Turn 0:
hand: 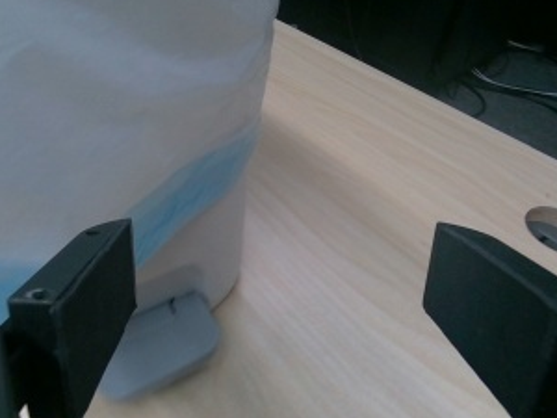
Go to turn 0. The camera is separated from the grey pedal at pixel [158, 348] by 211 mm.
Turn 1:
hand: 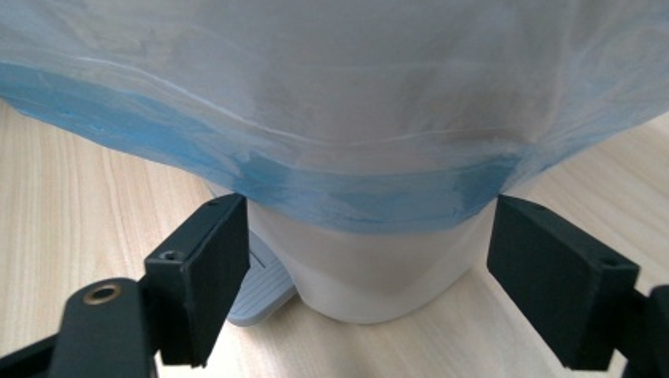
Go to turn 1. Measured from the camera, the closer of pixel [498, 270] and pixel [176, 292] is pixel [176, 292].
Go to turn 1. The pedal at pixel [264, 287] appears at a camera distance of 172 mm.
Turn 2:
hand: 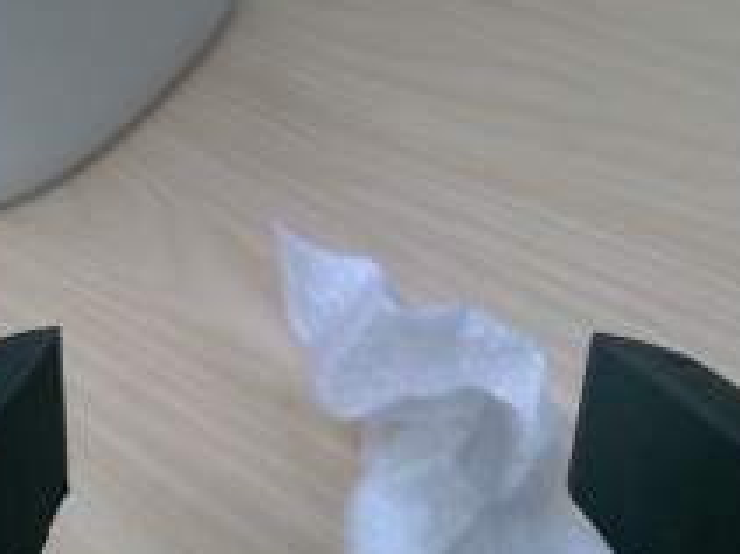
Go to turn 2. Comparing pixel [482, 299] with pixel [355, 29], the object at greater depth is pixel [355, 29].
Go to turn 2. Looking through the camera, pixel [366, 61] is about 278 mm away.
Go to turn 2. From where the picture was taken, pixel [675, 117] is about 258 mm away.
